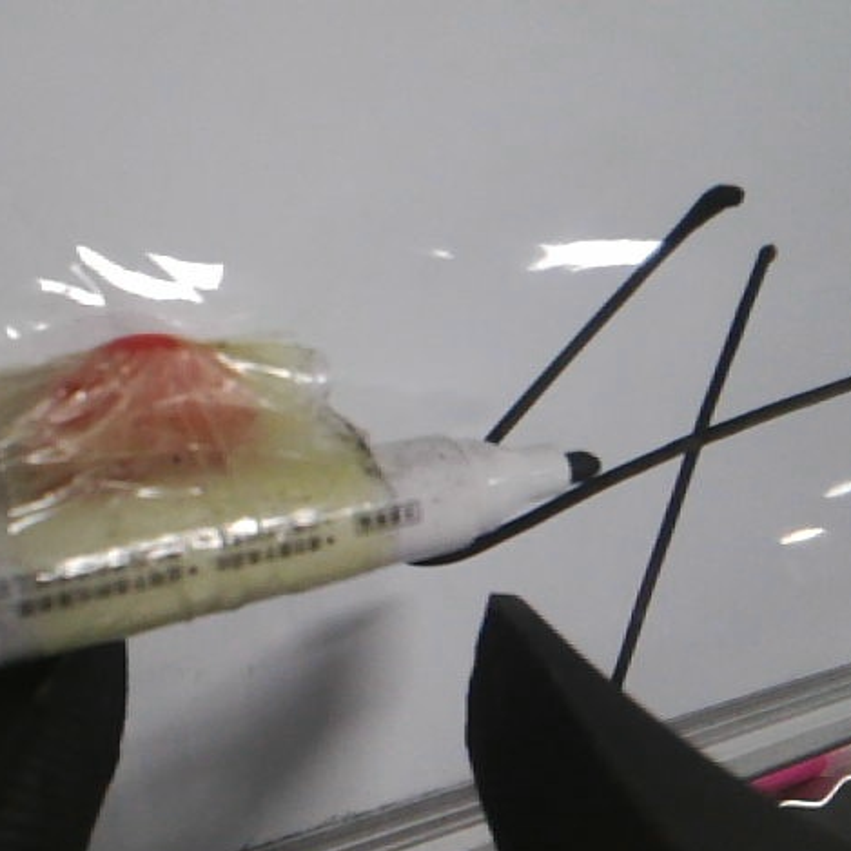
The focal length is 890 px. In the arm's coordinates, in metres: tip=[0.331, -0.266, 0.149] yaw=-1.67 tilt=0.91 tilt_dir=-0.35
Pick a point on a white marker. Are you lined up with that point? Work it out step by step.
White marker: pixel (173, 547)
Spot straight below the gripper: (247, 685)
Offset right in the image ≈ -0.021 m
Offset up in the image ≈ 0.004 m
Image right, in the arm's axes = (cos(yaw), sin(yaw)) = (cos(-1.67), sin(-1.67)) = (-0.099, -0.995)
Image up, in the arm's axes = (-sin(yaw), cos(yaw)) = (0.995, -0.099)
Move = offset right * image right + offset up * image up = -0.021 * (-0.099, -0.995) + 0.004 * (0.995, -0.099) = (0.006, 0.020) m
Target = tip + move = (0.331, -0.266) + (0.006, 0.020) = (0.337, -0.246) m
Length of the move = sqrt(0.006^2 + 0.020^2) = 0.021 m
Lined up (within 0.02 m)? 0.021 >= 0.02, so no
